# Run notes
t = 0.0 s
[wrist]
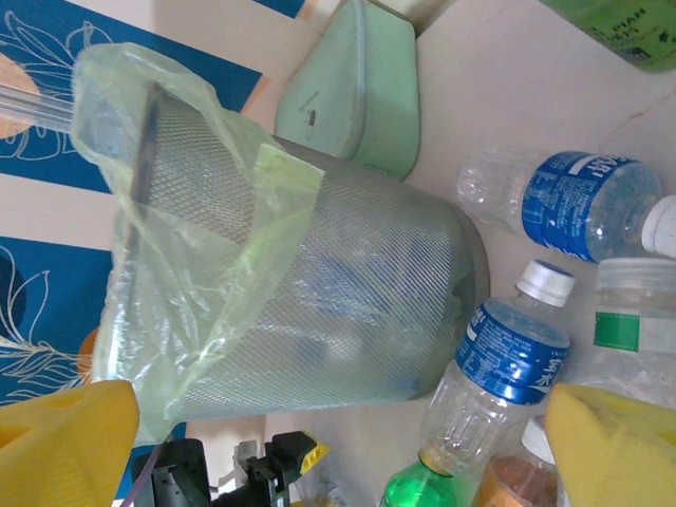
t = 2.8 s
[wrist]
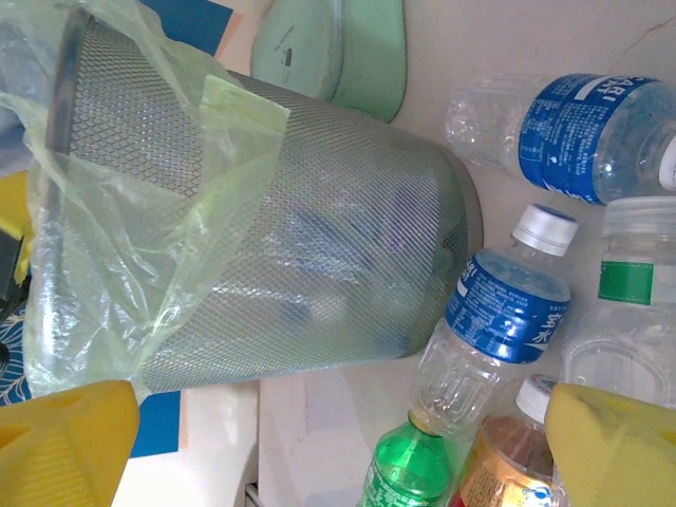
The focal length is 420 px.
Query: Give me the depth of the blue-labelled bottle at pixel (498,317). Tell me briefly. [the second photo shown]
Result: About 9 inches from the camera.
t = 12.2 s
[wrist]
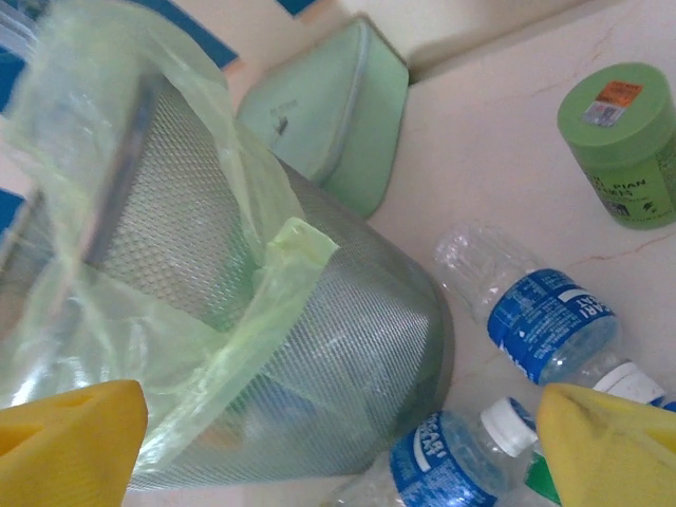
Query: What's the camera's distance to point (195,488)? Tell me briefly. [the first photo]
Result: Estimated at 16 inches.
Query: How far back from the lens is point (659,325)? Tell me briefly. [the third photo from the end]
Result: 8 inches.
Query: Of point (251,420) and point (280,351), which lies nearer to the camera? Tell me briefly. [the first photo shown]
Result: I'd say point (280,351).
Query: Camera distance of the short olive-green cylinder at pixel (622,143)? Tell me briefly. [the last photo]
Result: Roughly 8 inches.
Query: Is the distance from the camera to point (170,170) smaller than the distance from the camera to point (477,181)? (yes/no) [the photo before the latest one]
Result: Yes.
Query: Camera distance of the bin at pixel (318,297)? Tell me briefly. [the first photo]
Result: About 11 inches.
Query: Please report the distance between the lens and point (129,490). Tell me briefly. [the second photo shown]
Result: It's 27 inches away.
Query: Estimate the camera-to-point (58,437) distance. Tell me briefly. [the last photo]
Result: 3 inches or so.
